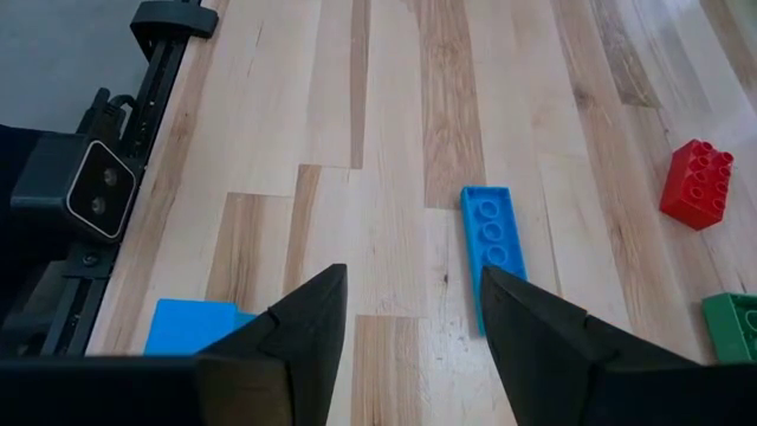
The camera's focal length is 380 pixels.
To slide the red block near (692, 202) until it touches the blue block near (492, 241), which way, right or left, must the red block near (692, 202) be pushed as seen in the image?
Left

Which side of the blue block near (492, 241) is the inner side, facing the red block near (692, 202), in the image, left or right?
Right

